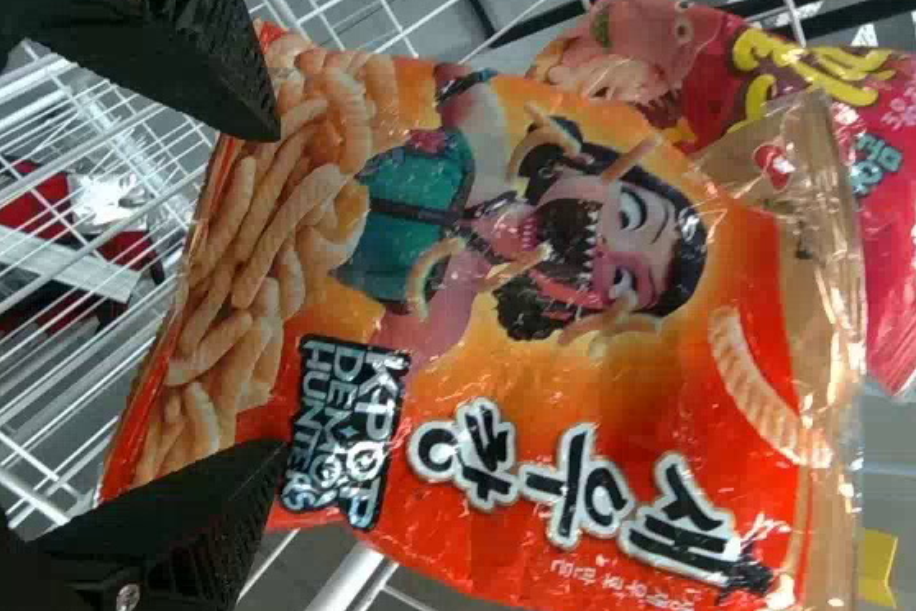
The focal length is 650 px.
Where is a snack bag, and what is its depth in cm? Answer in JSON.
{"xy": [550, 360], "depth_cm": 17.2}
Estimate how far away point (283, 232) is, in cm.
18.1
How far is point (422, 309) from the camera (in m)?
0.173
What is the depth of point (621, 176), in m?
0.169
